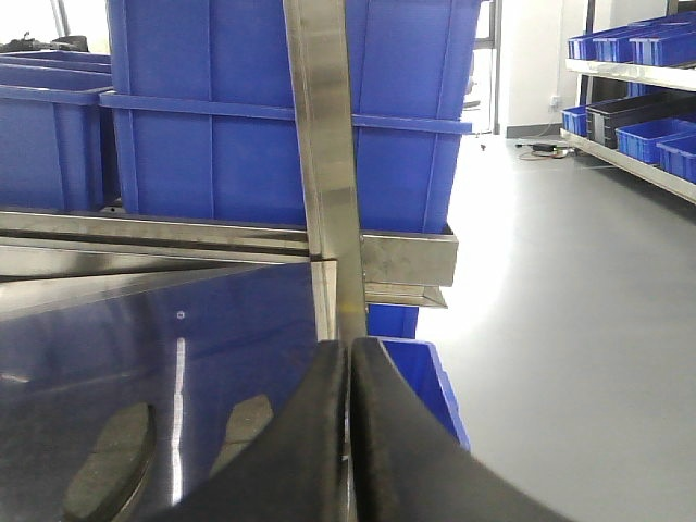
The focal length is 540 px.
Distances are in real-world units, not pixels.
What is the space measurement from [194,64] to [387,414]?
2.175 feet

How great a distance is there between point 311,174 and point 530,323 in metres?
1.740

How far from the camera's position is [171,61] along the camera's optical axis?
66.6 centimetres

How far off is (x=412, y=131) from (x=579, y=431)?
124.3cm

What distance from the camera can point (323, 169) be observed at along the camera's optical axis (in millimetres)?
615

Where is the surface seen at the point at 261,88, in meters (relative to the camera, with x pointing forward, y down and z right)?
(0.677, -0.197, -0.106)

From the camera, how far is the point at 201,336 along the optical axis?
1.630 feet

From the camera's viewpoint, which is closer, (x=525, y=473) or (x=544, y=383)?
(x=525, y=473)

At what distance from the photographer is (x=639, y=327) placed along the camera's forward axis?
203.9 centimetres

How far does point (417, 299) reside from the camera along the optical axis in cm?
76.0

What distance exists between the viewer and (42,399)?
0.421 metres

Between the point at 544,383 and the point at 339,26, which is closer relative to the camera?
the point at 339,26

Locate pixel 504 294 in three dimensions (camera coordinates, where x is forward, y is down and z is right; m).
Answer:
(2.384, 0.218, 0.700)

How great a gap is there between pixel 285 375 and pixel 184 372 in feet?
0.281

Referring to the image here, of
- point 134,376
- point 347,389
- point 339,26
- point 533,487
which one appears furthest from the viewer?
point 533,487

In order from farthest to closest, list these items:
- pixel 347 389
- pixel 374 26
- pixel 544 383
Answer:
pixel 544 383 → pixel 374 26 → pixel 347 389

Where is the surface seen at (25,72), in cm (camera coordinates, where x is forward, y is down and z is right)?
(87.4, -28.0, -51.8)

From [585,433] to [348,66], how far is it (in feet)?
4.563

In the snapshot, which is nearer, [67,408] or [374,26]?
[67,408]

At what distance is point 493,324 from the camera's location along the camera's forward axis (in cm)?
214.7

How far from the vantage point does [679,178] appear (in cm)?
292.8

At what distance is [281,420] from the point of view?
0.085 metres

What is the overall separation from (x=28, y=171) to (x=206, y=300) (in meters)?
0.342
